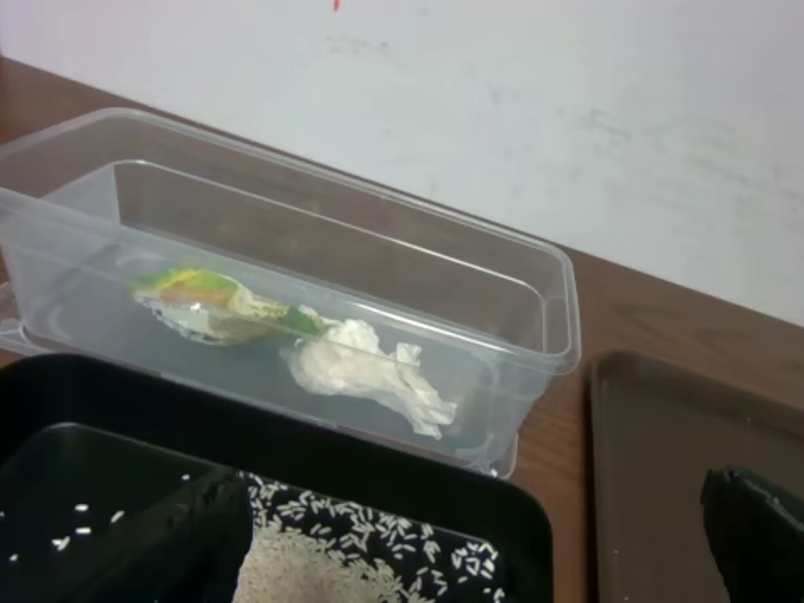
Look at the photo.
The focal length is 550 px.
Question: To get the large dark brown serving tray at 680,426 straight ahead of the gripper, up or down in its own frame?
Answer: down

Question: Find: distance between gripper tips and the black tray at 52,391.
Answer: 0.263 meters

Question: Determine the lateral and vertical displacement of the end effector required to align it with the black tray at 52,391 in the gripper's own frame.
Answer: left: 0.204 meters / down: 0.081 meters

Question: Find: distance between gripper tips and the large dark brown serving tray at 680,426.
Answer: 0.370 meters

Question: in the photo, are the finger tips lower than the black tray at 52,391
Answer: yes

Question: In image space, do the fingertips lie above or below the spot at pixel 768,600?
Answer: above

